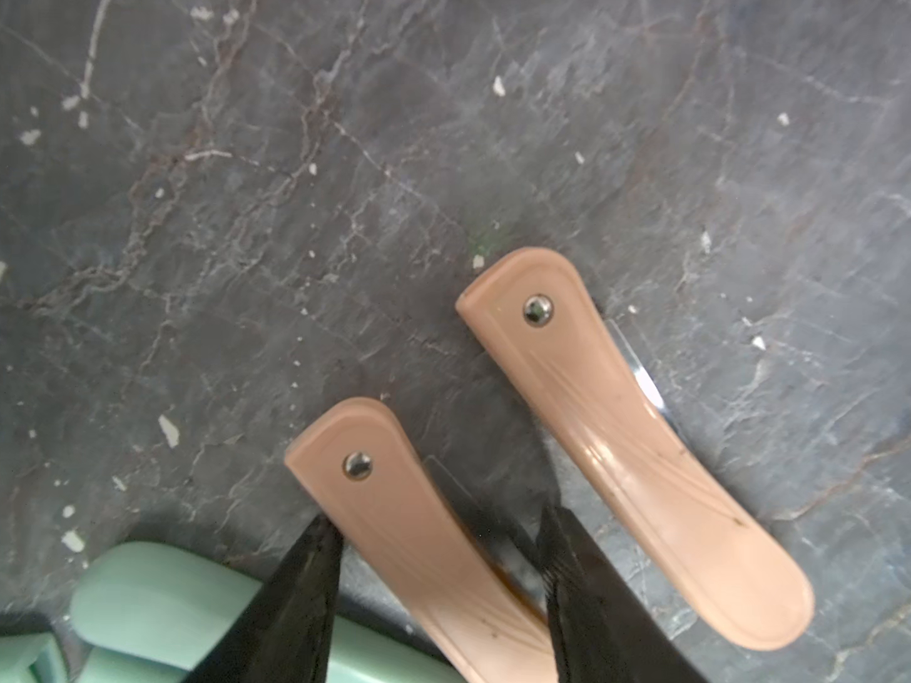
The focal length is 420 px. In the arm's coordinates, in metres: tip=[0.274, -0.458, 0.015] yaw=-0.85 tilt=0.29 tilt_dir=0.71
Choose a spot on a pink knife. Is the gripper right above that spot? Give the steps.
Pink knife: pixel (399, 530)
Where the gripper would land: (440, 541)
Offset right in the picture ≈ -0.008 m
Offset up in the picture ≈ 0.012 m
Picture right, in the arm's axes = (cos(yaw), sin(yaw)) = (cos(-0.85), sin(-0.85)) = (0.660, -0.751)
Picture up, in the arm's axes = (-sin(yaw), cos(yaw)) = (0.751, 0.660)
Move = offset right × picture right + offset up × picture up = -0.008 × (0.660, -0.751) + 0.012 × (0.751, 0.660) = (0.004, 0.014) m
Goal = tip + move = (0.274, -0.458) + (0.004, 0.014) = (0.278, -0.444) m
Length of the move = √(0.004² + 0.014²) = 0.015 m
Lined up (within 0.02 m)? 0.015 < 0.02, so yes
